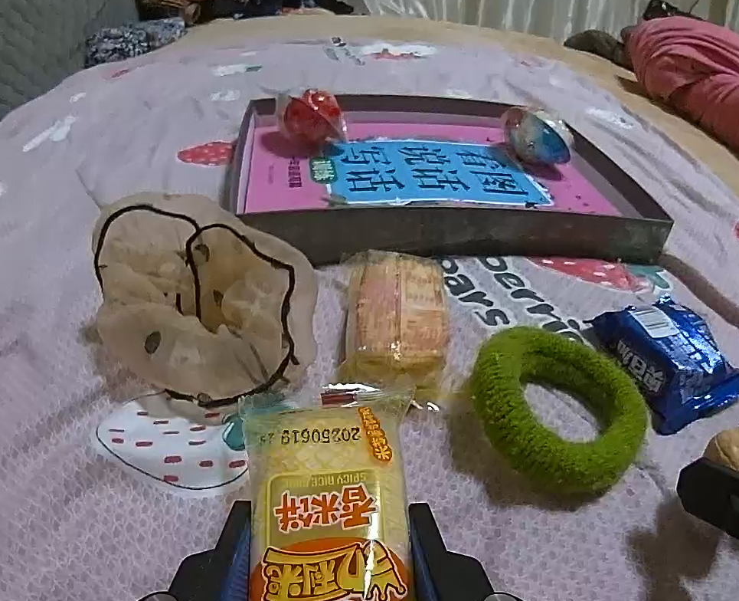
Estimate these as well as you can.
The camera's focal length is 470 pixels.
> Which one is farther, camera-wise: the surface at (95, 23) or the surface at (239, 547)?
the surface at (95, 23)
> How far is the surface at (124, 346) from where the picture was taken, in cm?
~16.5 centimeters
> Please identify which of the surface at (675, 217) and the surface at (730, 349) is nearest the camera.
the surface at (730, 349)
> how far between the surface at (675, 217) and the surface at (239, 547)
Use cm.
~43.3 centimeters
> The surface at (112, 520) is how far from the camera, in cm?
~13.0 centimeters
> Measure the straight-line distance from the surface at (124, 346) to the surface at (95, 23). Use cm.
~132.4 centimeters
